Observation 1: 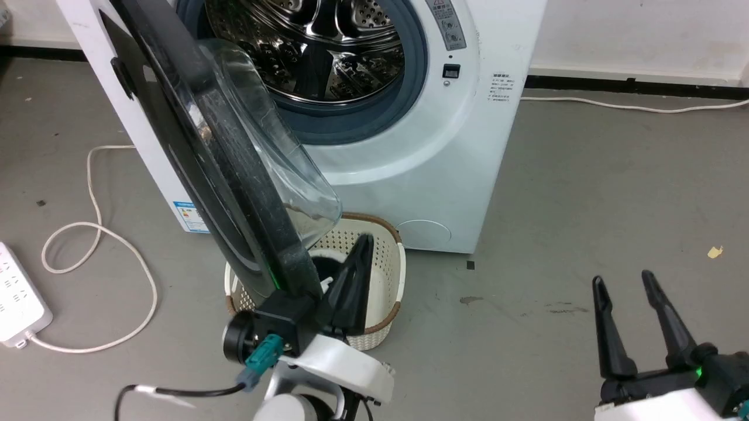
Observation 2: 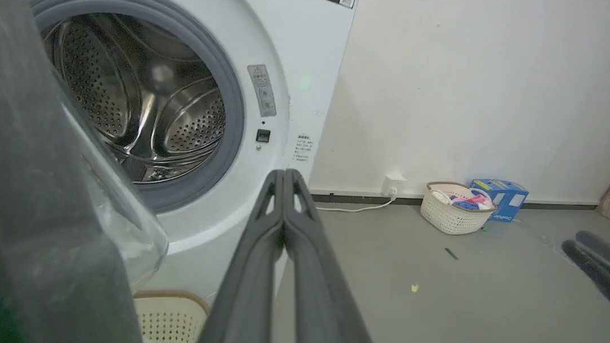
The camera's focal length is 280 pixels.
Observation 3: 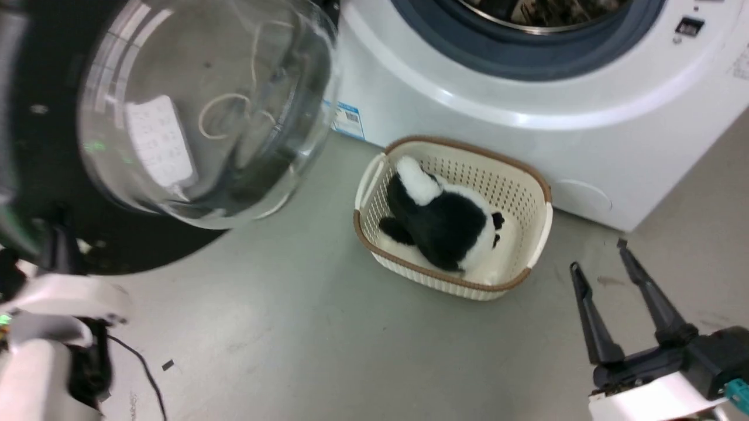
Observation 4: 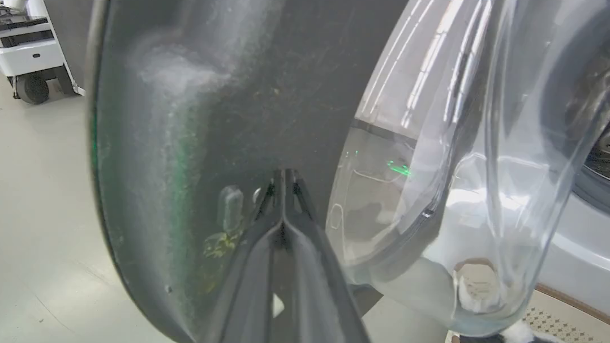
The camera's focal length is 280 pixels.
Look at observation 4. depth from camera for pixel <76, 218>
2.6 ft

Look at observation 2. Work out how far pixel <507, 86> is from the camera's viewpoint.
4.0 ft

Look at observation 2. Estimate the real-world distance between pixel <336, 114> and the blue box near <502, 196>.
3.2 ft

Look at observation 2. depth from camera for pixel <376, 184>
4.3 ft

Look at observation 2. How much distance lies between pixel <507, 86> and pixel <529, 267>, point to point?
2.5 ft

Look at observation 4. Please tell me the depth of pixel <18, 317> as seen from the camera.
1.9 ft

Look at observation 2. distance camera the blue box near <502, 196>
4.5 ft

